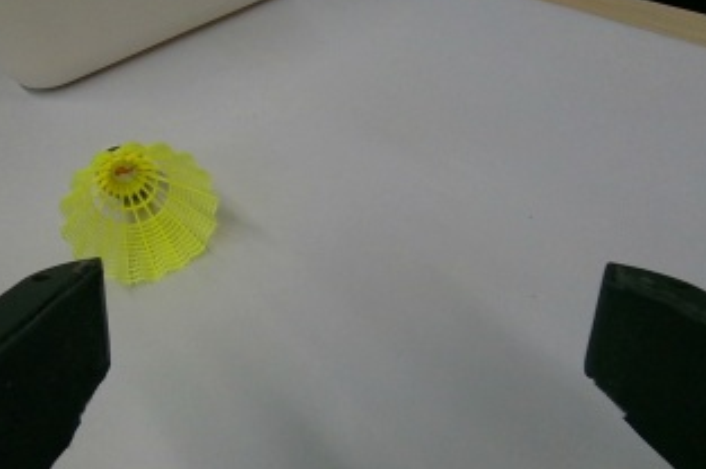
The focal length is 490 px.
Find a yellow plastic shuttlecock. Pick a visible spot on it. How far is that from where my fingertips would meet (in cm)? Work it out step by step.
Where the fingertips would meet: pixel (335, 265), depth ≈ 11.2 cm
Yellow plastic shuttlecock: pixel (140, 204), depth ≈ 24.8 cm
Ahead = object depth - fingertip depth = 24.8 - 11.2 = 13.6 cm
Right of the fingertips ≈ -8.8 cm
Down from the fingertips ≈ -2.3 cm
Total distance = sqrt(ahead^2 + right^2 + down^2) = sqrt(13.6^2 + (-8.8)^2 + (-2.3)^2) = 16.4 cm
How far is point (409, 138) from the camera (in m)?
0.271
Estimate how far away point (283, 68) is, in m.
0.336
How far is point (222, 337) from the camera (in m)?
0.200
